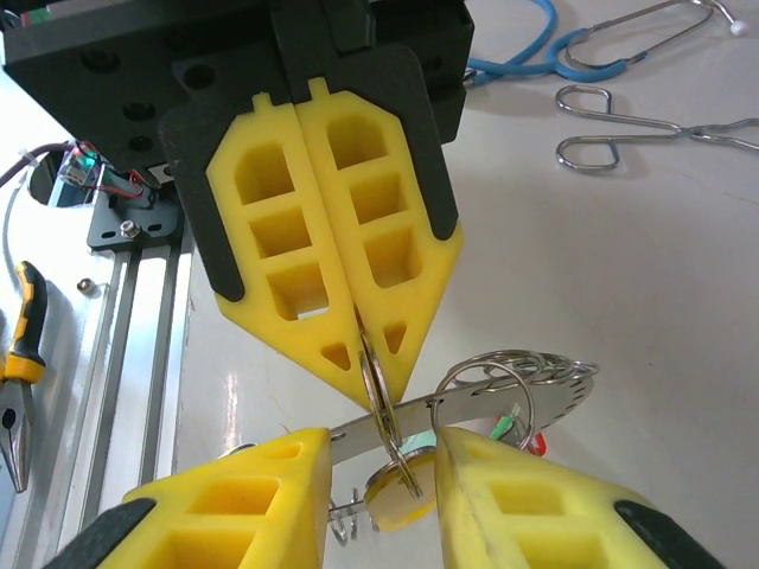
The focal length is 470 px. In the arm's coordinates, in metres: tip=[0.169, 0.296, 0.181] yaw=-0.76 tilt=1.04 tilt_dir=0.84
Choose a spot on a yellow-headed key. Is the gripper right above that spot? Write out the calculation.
Yellow-headed key: at (397, 498)
Where the gripper would land: (387, 471)
Error right in the image ≈ 0.002 m
Error up in the image ≈ -0.005 m
Image right, in the arm's axes = (cos(yaw), sin(yaw)) = (cos(-0.76), sin(-0.76)) = (0.725, -0.689)
Image up, in the arm's axes = (-sin(yaw), cos(yaw)) = (0.689, 0.725)
Move = error right · image right + error up · image up = 0.002 · (0.725, -0.689) + (-0.005) · (0.689, 0.725) = (-0.002, -0.005) m
Target = tip + move = (0.169, 0.296) + (-0.002, -0.005) = (0.167, 0.291) m
Distance to move = √((-0.002)² + (-0.005)²) = 0.005 m
Lined up (within 0.02 m)? 0.005 < 0.02, so yes
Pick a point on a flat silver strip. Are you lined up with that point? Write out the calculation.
Flat silver strip: at (352, 430)
Where the gripper would land: (387, 471)
Error right in the image ≈ -0.008 m
Error up in the image ≈ 0.007 m
Image right, in the arm's axes = (cos(yaw), sin(yaw)) = (cos(-0.76), sin(-0.76)) = (0.725, -0.689)
Image up, in the arm's axes = (-sin(yaw), cos(yaw)) = (0.689, 0.725)
Move = error right · image right + error up · image up = -0.008 · (0.725, -0.689) + 0.007 · (0.689, 0.725) = (-0.001, 0.011) m
Target = tip + move = (0.169, 0.296) + (-0.001, 0.011) = (0.168, 0.307) m
Distance to move = √((-0.001)² + 0.011²) = 0.011 m
Lined up (within 0.02 m)? 0.011 < 0.02, so yes
